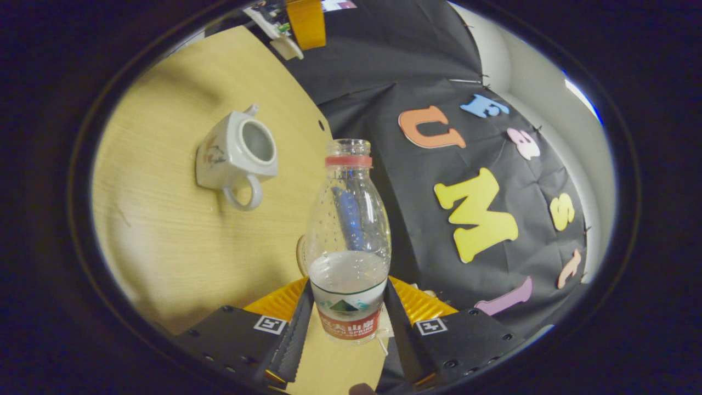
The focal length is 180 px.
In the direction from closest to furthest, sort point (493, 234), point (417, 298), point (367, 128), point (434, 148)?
1. point (417, 298)
2. point (493, 234)
3. point (434, 148)
4. point (367, 128)

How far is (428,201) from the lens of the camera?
2.138 ft

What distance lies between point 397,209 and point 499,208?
0.469 metres

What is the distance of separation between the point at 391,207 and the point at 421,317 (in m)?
0.613

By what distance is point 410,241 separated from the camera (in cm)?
61.1

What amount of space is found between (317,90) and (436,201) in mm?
980

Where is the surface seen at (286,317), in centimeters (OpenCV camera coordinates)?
(-3.7, 7.5, 7.4)

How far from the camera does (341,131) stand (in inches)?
34.69

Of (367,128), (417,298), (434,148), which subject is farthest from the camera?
(367,128)

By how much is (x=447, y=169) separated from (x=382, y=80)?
80.6cm

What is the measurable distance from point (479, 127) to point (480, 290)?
96.7 centimetres

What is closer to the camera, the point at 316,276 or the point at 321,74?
the point at 316,276

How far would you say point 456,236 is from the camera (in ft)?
1.879

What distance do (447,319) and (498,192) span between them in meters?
0.812

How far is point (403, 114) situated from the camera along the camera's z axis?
845mm

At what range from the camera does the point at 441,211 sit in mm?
624

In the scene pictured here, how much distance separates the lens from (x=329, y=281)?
10.4 cm

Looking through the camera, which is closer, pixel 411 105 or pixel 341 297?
pixel 341 297

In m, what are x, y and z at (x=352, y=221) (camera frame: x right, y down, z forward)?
(0.000, 0.013, 0.103)

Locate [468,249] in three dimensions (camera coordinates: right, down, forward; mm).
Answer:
(441, 207, 539)

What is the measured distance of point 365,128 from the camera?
33.67 inches

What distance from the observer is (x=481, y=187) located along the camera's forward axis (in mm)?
619

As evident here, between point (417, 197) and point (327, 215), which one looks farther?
point (417, 197)
